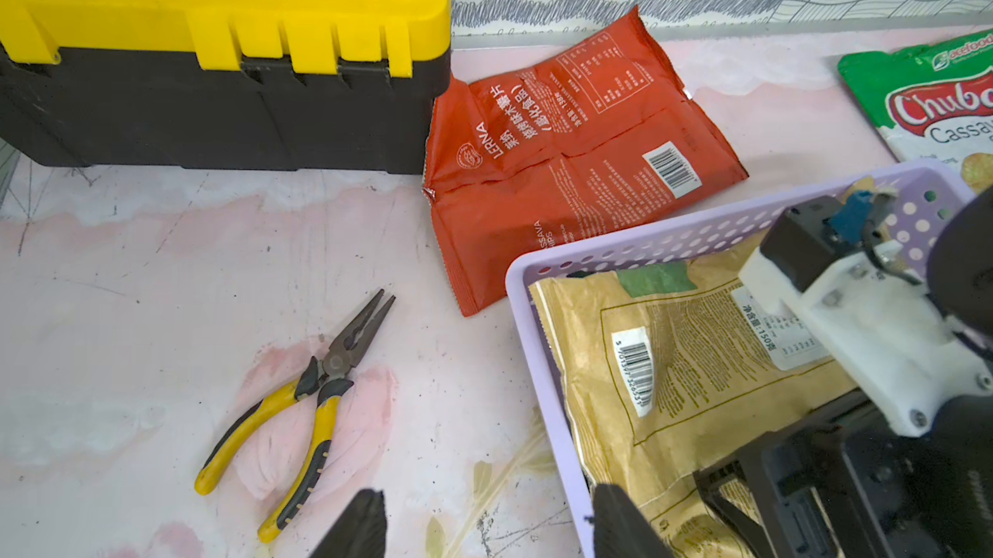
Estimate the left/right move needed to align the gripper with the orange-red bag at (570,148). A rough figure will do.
Right by 7 cm
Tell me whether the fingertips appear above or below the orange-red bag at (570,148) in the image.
Below
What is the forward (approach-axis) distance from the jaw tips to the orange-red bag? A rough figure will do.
Approx. 32 cm
